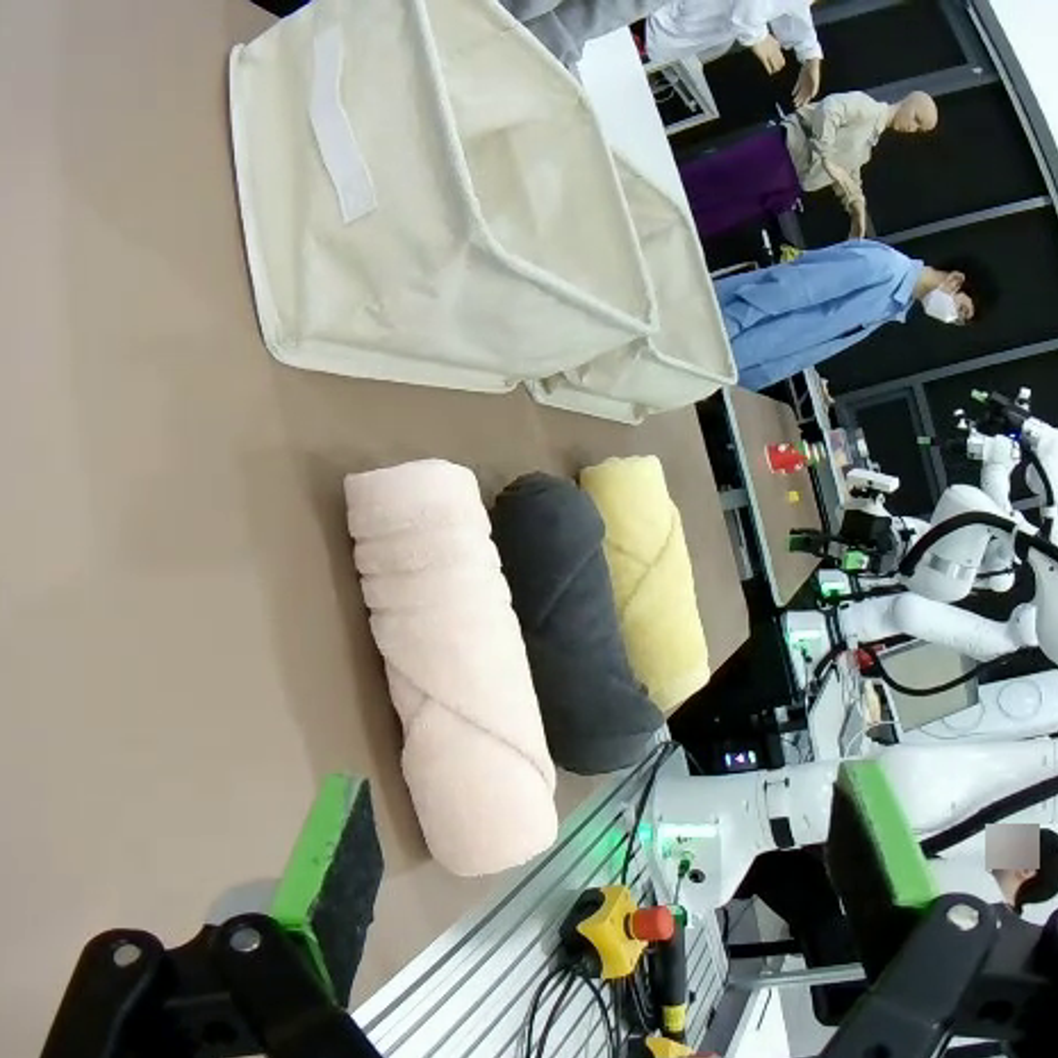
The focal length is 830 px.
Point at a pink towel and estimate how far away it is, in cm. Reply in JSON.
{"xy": [444, 624], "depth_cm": 40.1}
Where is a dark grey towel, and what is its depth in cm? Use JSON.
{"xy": [601, 717], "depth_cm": 53.9}
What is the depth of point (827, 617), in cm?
211.8
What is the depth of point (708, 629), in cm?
102.2
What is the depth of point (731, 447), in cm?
210.6
